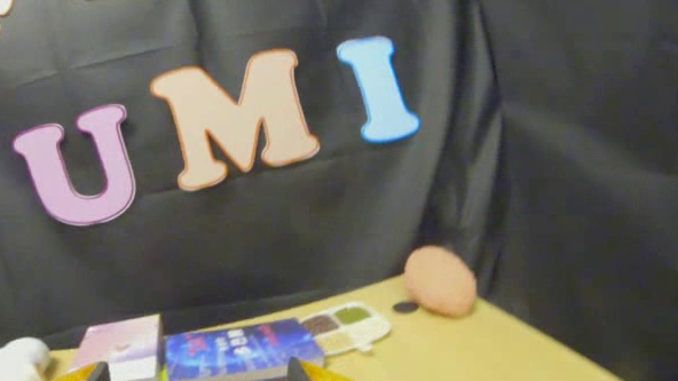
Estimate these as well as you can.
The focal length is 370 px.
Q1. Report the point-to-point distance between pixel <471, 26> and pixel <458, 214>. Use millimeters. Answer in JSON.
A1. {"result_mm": 644}

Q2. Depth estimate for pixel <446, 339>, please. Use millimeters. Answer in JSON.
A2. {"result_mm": 636}

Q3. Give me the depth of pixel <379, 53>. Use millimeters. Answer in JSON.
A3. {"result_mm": 985}

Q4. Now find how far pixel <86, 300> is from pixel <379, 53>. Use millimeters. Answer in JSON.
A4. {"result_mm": 1115}

